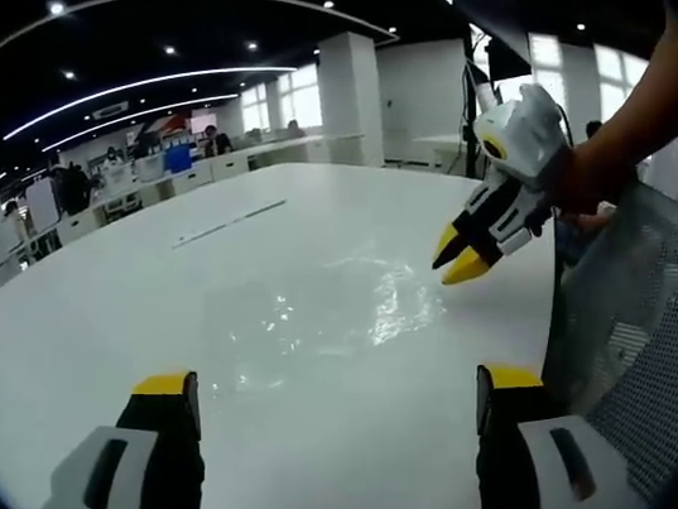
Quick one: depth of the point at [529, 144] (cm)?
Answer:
Around 16.3 centimetres.
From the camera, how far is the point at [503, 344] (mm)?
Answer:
Around 200 millimetres.
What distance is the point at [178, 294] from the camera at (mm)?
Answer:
Around 317 millimetres.
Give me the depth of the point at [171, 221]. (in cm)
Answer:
Around 63.7 centimetres.
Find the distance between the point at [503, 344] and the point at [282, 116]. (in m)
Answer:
Around 6.351 metres.
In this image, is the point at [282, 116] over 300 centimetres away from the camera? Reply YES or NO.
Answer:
YES.
